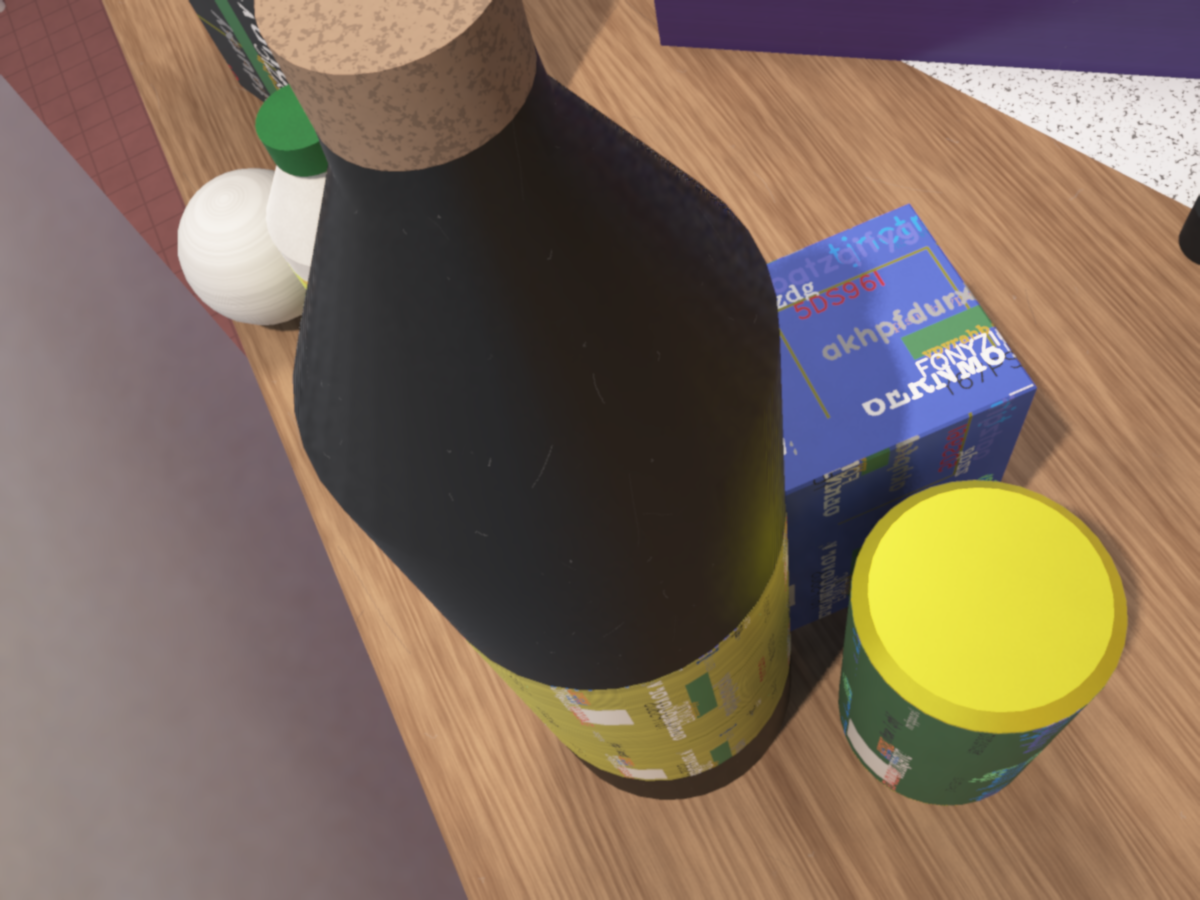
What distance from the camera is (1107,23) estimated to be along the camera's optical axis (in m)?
0.464

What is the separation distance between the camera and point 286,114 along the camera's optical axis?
36.1 cm

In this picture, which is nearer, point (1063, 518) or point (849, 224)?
point (1063, 518)

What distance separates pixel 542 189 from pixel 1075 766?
12.18 inches

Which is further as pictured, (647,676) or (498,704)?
(498,704)

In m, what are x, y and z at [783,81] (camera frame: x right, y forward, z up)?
(0.086, 0.516, 0.172)

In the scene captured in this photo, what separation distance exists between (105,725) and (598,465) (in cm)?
40.2

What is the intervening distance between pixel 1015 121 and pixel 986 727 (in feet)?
1.046

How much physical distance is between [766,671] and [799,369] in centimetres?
8.4

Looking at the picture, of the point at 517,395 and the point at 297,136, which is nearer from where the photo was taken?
the point at 517,395

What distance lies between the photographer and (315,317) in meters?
0.171

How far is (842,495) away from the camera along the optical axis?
1.006 ft

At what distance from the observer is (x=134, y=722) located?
51.2 cm

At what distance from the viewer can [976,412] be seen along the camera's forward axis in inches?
11.53

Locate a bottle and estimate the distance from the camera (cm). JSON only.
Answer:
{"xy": [545, 385], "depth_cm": 15.7}

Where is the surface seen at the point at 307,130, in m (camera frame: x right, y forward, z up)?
(-0.094, 0.356, 0.103)

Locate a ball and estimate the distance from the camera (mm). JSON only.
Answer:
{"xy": [237, 251], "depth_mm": 447}

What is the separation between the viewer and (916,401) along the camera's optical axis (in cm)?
29.7

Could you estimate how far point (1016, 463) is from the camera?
0.415m
